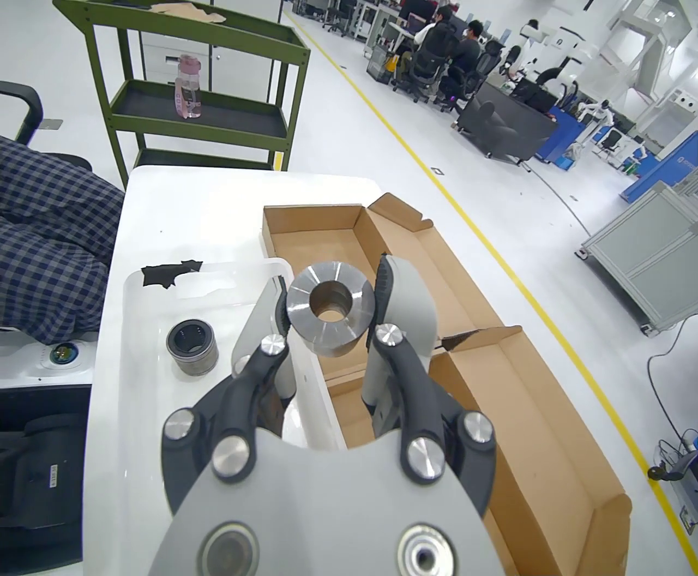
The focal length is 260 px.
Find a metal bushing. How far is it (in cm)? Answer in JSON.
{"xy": [330, 300], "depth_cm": 12.6}
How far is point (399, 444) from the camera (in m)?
0.061
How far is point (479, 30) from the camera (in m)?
3.225
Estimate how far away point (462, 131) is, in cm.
325.9
